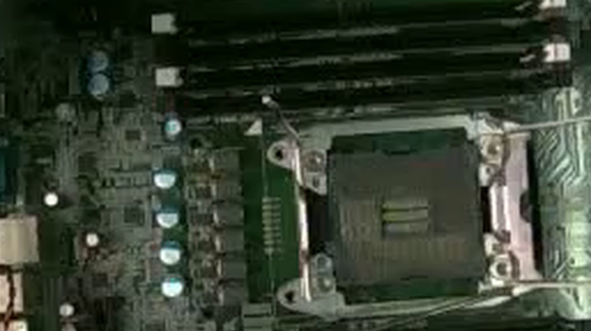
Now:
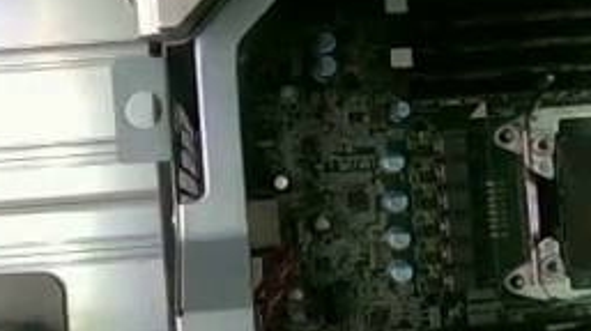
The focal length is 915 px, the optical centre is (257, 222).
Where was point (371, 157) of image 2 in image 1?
[147, 174]
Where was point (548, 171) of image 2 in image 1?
[321, 187]
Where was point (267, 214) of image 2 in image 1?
[26, 232]
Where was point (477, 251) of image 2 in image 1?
[250, 267]
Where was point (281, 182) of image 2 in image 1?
[51, 199]
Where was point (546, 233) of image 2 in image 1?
[317, 249]
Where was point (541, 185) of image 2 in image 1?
[313, 201]
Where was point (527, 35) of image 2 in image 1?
[302, 53]
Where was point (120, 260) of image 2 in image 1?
out of view
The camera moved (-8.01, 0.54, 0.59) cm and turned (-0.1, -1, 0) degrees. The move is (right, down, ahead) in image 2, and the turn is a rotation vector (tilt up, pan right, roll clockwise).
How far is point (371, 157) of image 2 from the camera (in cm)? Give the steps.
Match in image 1: (147, 174)
Lens distortion: small
Without the rotation = (147, 174) rotated by (0.1, 1, 0) degrees = (163, 172)
Shift in x = 163 − 371 = -208 px
Pixels from centre = 163 − 257 = -94 px
Depth = (focal length × move right − pixels from centre × move ahead) ÷ shift = (915 × (-8.01) − (-94) × 0.59) ÷ (-208) = (-7329.15 − (-55.46)) ÷ (-208) = -7273.69 ÷ (-208) = 35.0 cm
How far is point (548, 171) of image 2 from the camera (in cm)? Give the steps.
Match in image 1: (321, 187)
Lens distortion: small
Without the rotation = (321, 187) rotated by (0.1, 1, 0) degrees = (337, 185)
Shift in x = 337 − 548 = -211 px
Pixels from centre = 337 − 257 = 80 px
Depth = (focal length × move right − pixels from centre × move ahead) ÷ shift = (915 × (-8.01) − 80 × 0.59) ÷ (-211) = (-7329.15 − 47.2) ÷ (-211) = -7376.35 ÷ (-211) = 35.0 cm
